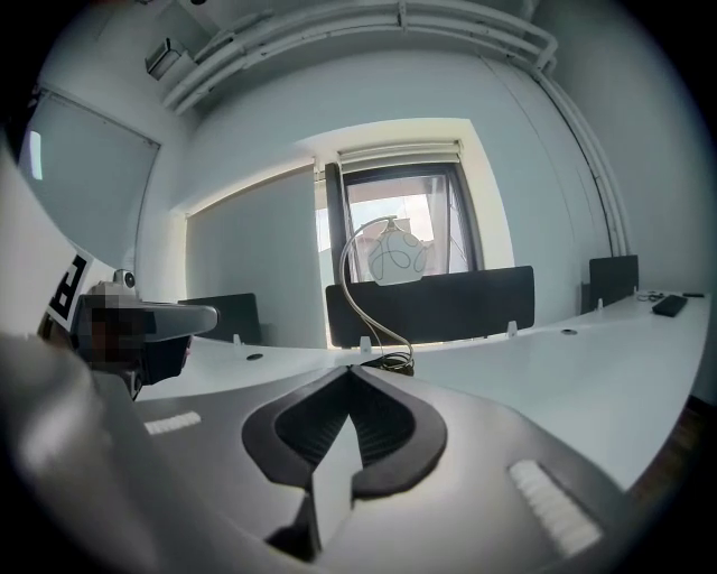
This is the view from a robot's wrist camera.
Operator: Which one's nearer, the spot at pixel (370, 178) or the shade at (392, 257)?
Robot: shade at (392, 257)
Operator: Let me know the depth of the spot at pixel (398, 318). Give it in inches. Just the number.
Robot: 21.8
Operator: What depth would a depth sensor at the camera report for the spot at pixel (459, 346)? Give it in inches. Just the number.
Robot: 19.9
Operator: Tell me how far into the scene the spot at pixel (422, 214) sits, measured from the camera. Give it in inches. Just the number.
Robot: 39.6
